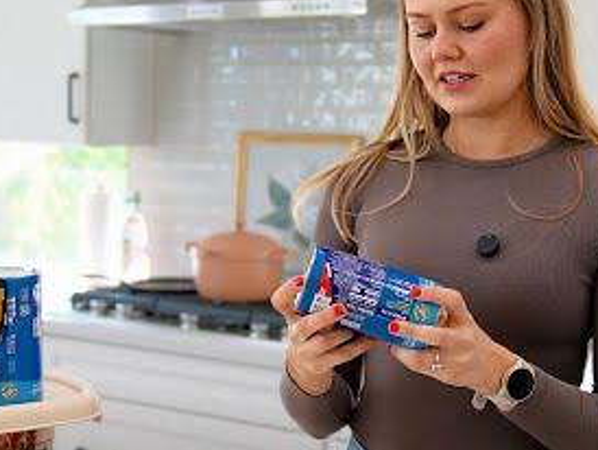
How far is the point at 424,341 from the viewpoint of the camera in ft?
3.42

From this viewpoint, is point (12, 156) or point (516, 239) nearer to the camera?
point (516, 239)

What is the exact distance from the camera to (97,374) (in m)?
3.03

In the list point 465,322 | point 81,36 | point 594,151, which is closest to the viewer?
point 465,322

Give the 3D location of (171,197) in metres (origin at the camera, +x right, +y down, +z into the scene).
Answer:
(-0.39, -0.08, 3.70)

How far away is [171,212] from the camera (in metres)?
3.70

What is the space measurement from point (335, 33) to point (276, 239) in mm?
589

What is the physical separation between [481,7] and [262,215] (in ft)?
7.61

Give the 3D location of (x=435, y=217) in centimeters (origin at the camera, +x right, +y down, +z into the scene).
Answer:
(14, -1, 125)

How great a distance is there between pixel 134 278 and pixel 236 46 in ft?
2.46

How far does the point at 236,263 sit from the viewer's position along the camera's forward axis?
3028 mm

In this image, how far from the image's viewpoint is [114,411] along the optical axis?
3020 mm

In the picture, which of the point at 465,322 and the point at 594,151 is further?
the point at 594,151

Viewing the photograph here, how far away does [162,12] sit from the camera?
3037 mm

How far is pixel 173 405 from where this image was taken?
9.65 feet

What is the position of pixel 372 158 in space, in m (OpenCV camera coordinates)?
(0.08, -0.07, 1.33)

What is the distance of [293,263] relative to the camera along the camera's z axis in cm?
340

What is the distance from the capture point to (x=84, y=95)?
3374mm

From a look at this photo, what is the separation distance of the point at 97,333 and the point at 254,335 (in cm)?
42

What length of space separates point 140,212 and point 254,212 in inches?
17.2

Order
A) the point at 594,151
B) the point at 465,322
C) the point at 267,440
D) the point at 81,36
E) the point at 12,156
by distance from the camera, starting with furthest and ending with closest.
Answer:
the point at 12,156
the point at 81,36
the point at 267,440
the point at 594,151
the point at 465,322

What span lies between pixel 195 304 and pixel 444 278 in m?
1.85

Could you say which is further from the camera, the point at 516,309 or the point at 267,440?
the point at 267,440
